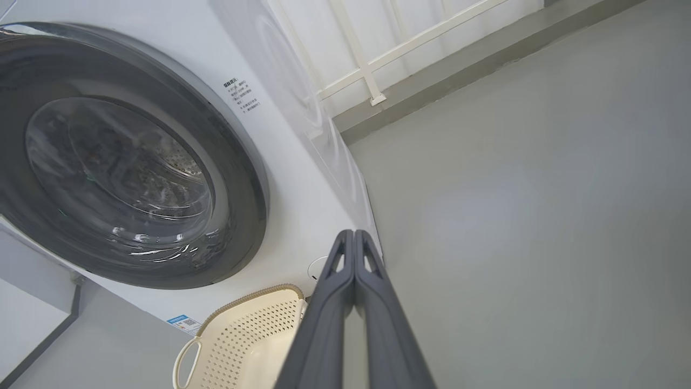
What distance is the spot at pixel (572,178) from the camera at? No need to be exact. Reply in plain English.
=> Close to 56 cm.
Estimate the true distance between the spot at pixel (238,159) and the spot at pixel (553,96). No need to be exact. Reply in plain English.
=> Just about 94 cm.
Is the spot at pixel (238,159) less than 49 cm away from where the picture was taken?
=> yes
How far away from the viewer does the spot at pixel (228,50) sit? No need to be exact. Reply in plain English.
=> Maybe 34 cm.
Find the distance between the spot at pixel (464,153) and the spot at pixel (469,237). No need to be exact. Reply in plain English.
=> Close to 33 cm.
